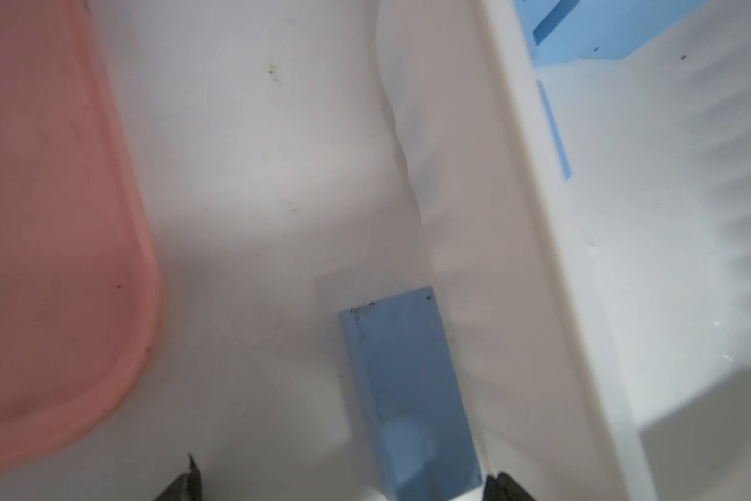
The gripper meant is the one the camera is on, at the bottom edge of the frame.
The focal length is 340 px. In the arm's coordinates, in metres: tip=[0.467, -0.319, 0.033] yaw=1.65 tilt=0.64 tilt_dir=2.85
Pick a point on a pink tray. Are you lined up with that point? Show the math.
Pink tray: at (8, 277)
Spot straight below the gripper: (328, 469)
Gap right in the image ≈ -0.088 m
Gap up in the image ≈ 0.053 m
Image right, in the arm's axes = (cos(yaw), sin(yaw)) = (cos(1.65), sin(1.65)) = (-0.079, 0.997)
Image up, in the arm's axes = (-sin(yaw), cos(yaw)) = (-0.997, -0.079)
Move = gap right × image right + gap up × image up = -0.088 × (-0.079, 0.997) + 0.053 × (-0.997, -0.079) = (-0.046, -0.092) m
Target = tip + move = (0.467, -0.319) + (-0.046, -0.092) = (0.421, -0.411) m
Length of the move = √((-0.046)² + (-0.092)²) = 0.103 m
Lined up (within 0.02 m)? 0.103 ≥ 0.02, so no
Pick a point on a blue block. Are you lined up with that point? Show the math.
Blue block: at (416, 421)
Spot straight below the gripper: (328, 469)
Gap right in the image ≈ 0.024 m
Gap up in the image ≈ 0.015 m
Image right, in the arm's axes = (cos(yaw), sin(yaw)) = (cos(1.65), sin(1.65)) = (-0.079, 0.997)
Image up, in the arm's axes = (-sin(yaw), cos(yaw)) = (-0.997, -0.079)
Move = gap right × image right + gap up × image up = 0.024 × (-0.079, 0.997) + 0.015 × (-0.997, -0.079) = (-0.017, 0.023) m
Target = tip + move = (0.467, -0.319) + (-0.017, 0.023) = (0.450, -0.296) m
Length of the move = √((-0.017)² + 0.023²) = 0.029 m
Lined up (within 0.02 m)? 0.029 ≥ 0.02, so no
